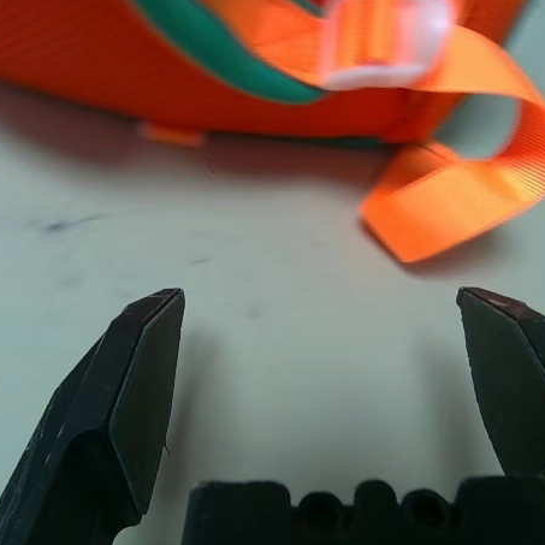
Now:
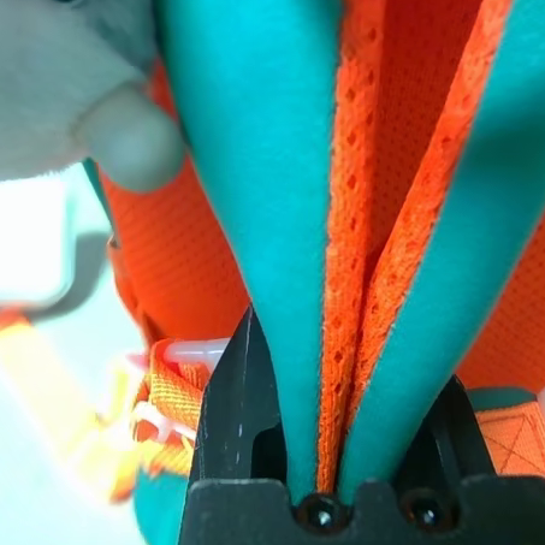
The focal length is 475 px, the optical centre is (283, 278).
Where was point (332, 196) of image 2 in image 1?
out of view
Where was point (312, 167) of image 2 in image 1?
out of view
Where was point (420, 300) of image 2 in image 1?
out of view
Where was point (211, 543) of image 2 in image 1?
on the gripper
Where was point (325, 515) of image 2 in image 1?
on the gripper
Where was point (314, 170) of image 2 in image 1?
out of view
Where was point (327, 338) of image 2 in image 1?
out of view
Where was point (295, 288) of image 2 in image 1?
out of view
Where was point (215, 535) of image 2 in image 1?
on the gripper
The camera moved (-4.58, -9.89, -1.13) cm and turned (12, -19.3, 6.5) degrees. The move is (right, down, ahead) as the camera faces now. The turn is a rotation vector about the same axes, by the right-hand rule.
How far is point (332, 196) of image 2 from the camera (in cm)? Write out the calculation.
Same point in image 1: out of view, so can't triangulate
Depth by eye ≈ 6.4 cm
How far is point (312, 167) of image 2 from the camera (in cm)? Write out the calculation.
Same point in image 1: out of view, so can't triangulate
Depth by eye ≈ 6.3 cm
